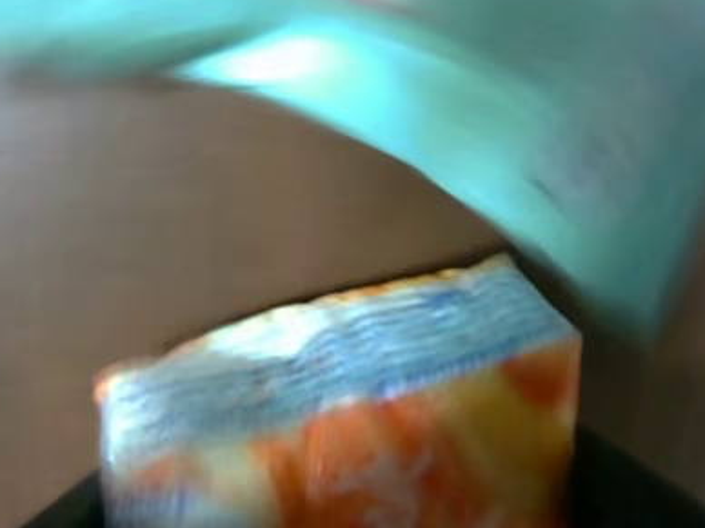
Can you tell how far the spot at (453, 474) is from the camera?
8.1cm
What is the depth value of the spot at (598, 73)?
10.0cm
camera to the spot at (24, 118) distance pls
8.5cm
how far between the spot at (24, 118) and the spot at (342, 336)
5.6cm
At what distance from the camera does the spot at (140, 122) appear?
8.8cm
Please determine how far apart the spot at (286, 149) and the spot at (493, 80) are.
3.6cm
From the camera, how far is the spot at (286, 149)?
9.4cm
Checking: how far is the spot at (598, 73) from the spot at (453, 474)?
7.0cm
